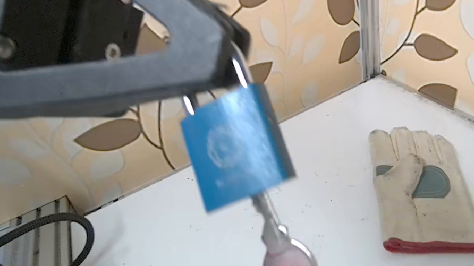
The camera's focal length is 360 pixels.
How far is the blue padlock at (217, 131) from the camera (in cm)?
8.9
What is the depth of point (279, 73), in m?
0.819
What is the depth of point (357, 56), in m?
0.926
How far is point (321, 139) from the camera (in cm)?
70.3
